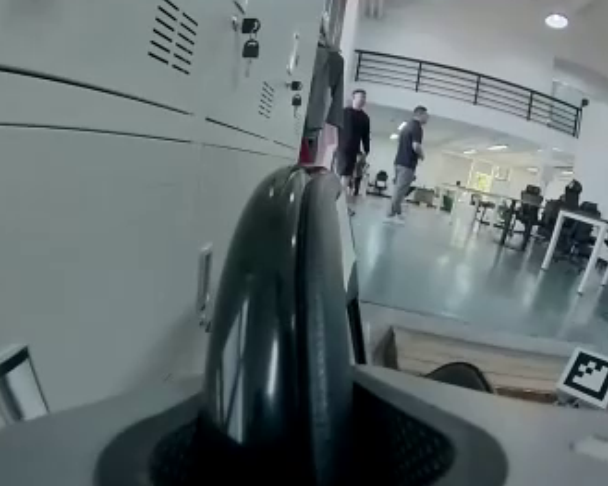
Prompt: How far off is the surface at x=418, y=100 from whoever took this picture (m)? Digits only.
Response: 6.2

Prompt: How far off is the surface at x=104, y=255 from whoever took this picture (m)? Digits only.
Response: 0.2

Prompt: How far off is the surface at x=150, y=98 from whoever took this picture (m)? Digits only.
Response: 0.2

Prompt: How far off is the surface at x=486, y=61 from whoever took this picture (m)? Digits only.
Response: 5.5

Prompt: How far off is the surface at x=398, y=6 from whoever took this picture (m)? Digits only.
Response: 5.4

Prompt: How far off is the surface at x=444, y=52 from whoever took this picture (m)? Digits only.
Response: 5.7

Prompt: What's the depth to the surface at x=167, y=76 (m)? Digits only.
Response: 0.2

